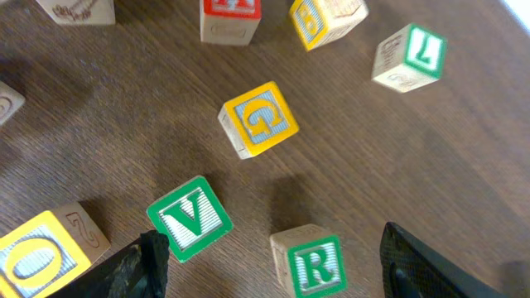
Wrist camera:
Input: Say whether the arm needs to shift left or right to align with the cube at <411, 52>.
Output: right
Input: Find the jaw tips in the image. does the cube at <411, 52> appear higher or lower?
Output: higher
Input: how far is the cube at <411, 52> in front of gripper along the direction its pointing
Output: 10.7 cm
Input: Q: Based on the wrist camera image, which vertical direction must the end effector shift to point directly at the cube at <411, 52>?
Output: up
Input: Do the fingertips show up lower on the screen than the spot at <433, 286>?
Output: no
